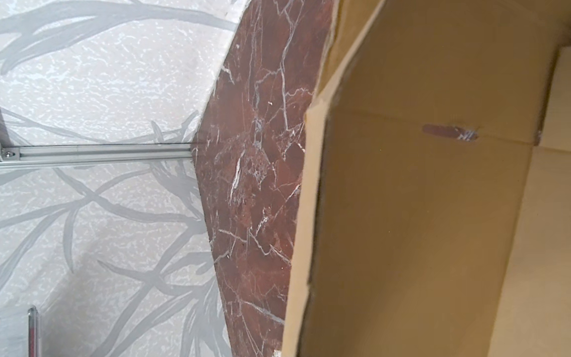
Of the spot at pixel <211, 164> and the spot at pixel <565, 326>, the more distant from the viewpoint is the spot at pixel <211, 164>.
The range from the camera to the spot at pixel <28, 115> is 0.65 meters.
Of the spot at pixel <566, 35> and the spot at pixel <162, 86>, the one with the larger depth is the spot at pixel <162, 86>.
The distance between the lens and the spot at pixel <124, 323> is 0.71 meters.
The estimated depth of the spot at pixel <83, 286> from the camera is 0.70 meters.
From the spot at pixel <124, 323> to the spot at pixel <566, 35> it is 0.80 meters.
